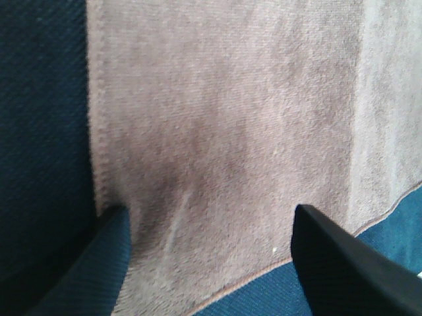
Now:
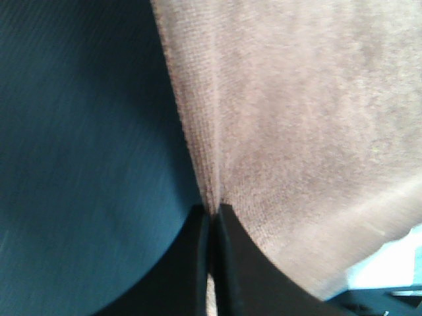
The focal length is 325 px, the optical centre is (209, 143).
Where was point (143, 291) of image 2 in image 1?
on the gripper
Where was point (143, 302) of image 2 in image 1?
on the gripper
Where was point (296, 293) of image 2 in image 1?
on the gripper
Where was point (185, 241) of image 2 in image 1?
on the gripper
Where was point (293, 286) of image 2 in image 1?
on the gripper
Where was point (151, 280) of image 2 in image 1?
on the gripper
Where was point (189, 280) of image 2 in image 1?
on the gripper
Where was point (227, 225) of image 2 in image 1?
on the gripper
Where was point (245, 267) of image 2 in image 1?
on the gripper
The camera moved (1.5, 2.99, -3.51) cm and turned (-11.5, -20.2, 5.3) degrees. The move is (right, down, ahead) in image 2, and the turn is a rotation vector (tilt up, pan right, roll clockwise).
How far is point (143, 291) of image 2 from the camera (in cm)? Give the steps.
Same point in image 1: it moves with the camera, so can't triangulate
Estimated depth: about 6.7 cm
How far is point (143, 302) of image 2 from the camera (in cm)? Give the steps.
Same point in image 1: it moves with the camera, so can't triangulate
Estimated depth: about 6.3 cm
